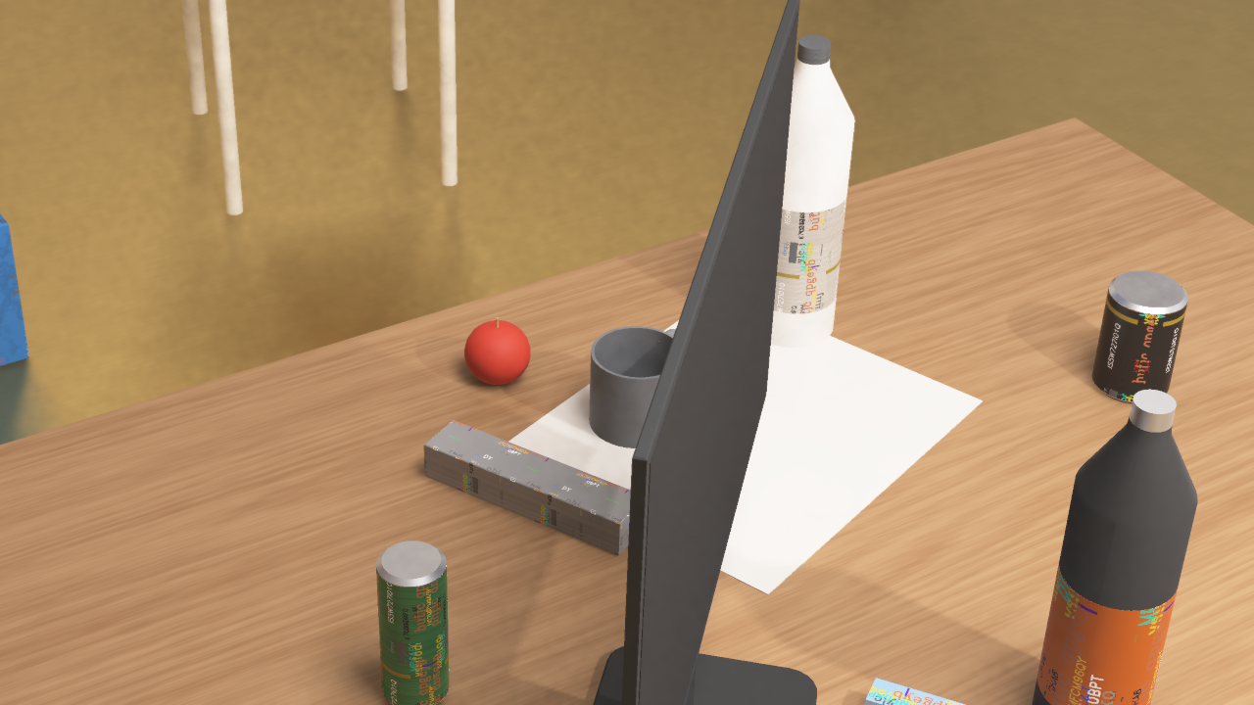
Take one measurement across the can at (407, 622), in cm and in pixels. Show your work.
Actual size ≈ 5.1 cm
Edge pixels: (379, 623), (447, 622)
Size in the image = sqrt((447 - 379)^2 + (623 - 622)^2) = 68 px
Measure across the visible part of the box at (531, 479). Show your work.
Actual size ≈ 5.6 cm
Edge pixels: (518, 514), (542, 455)
Size in the image = sqrt((542 - 518)^2 + (514 - 455)^2) = 64 px
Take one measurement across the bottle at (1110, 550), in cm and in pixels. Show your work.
Actual size ≈ 8.7 cm
Edge pixels: (1062, 541), (1183, 564)
Size in the image = sqrt((1183 - 1062)^2 + (564 - 541)^2) = 123 px
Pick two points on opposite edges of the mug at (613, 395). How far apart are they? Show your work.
Actual size ≈ 11.1 cm
Edge pixels: (600, 437), (637, 326)
Size in the image = sqrt((637 - 600)^2 + (437 - 326)^2) = 117 px
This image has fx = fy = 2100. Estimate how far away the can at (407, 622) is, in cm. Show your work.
Depth = focal length * actual size / size in the image = 2100 * 5.1 / 68 = 157.5 cm
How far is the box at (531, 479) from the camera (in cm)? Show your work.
Depth = focal length * actual size / size in the image = 2100 * 5.6 / 64 = 183.8 cm
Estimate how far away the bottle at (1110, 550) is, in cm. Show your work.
Depth = focal length * actual size / size in the image = 2100 * 8.7 / 123 = 148.5 cm
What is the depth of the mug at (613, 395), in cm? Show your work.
Depth = focal length * actual size / size in the image = 2100 * 11.1 / 117 = 199.2 cm
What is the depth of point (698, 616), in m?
1.452
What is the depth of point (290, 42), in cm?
415.7
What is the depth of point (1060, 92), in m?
4.083
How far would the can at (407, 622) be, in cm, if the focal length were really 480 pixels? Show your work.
Depth = focal length * actual size / size in the image = 480 * 5.1 / 68 = 36.0 cm
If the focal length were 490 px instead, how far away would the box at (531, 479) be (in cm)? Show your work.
Depth = focal length * actual size / size in the image = 490 * 5.6 / 64 = 42.9 cm
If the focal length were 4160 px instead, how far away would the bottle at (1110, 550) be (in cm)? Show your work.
Depth = focal length * actual size / size in the image = 4160 * 8.7 / 123 = 294.2 cm
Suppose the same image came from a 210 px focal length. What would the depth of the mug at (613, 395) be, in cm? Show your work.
Depth = focal length * actual size / size in the image = 210 * 11.1 / 117 = 19.9 cm
